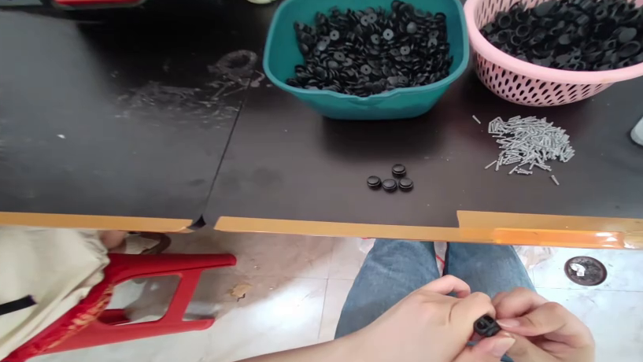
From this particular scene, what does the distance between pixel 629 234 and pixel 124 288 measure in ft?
5.494

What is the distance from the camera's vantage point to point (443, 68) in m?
0.301

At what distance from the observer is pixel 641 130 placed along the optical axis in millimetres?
225

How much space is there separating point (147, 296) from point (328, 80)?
1430 mm

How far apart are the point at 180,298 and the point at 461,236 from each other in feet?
3.464

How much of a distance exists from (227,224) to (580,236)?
405 mm

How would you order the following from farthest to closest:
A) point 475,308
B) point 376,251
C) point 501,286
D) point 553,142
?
1. point 376,251
2. point 501,286
3. point 553,142
4. point 475,308

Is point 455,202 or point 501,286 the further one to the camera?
point 501,286

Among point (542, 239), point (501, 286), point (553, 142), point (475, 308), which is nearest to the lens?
point (475, 308)

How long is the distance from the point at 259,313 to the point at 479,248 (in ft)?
3.213

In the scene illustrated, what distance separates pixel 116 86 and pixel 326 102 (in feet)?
1.185

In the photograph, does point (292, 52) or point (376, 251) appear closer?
point (292, 52)

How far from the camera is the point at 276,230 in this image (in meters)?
0.314

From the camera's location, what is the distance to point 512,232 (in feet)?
0.714

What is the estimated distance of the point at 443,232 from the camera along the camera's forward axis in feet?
0.805

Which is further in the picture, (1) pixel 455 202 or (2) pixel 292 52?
(2) pixel 292 52

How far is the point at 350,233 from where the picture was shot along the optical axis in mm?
281

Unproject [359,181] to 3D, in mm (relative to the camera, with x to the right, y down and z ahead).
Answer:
(47, 1, 317)

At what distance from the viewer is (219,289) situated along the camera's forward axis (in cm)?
111.6

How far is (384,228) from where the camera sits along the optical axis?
0.888 feet

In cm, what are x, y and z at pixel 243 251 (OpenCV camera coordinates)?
(-32.6, 41.3, 117.4)

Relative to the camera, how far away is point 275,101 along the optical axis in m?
0.421

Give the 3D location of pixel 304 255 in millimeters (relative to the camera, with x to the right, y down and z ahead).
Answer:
(-77, 415, 1064)
